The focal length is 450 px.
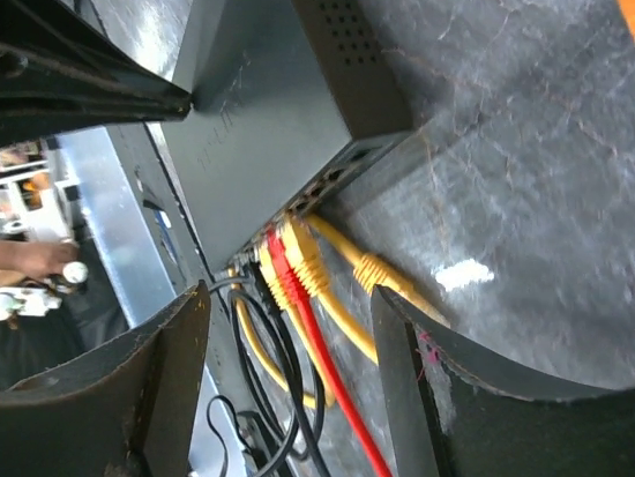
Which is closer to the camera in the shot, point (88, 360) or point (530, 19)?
point (88, 360)

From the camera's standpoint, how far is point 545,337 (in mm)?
136

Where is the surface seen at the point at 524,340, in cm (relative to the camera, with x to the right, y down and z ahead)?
(6.4, 3.1, 14.2)

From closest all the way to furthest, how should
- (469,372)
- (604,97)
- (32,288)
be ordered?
(469,372) < (604,97) < (32,288)

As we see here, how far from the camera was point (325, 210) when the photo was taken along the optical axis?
0.21 meters

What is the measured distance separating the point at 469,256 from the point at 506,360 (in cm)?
6.4

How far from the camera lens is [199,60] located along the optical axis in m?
0.20

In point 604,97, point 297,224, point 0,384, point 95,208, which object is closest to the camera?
point 604,97

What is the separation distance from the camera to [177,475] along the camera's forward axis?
0.349 feet

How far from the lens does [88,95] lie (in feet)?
0.58

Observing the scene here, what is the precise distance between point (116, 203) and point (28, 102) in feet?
1.41

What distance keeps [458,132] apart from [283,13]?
6.6 centimetres

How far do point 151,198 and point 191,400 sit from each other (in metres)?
0.34

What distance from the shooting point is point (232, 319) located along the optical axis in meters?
0.35

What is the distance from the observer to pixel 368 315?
20.6 centimetres

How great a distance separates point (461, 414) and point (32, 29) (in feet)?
0.68

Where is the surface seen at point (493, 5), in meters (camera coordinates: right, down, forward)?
(0.045, -0.059, 0.116)

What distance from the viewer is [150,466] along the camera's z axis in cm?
8.7

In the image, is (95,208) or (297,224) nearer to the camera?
(297,224)

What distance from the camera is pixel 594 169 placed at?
11.0cm

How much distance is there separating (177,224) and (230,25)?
0.25 metres

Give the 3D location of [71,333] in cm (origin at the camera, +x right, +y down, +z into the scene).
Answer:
(-52.1, 20.0, 92.3)

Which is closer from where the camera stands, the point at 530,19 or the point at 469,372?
the point at 469,372
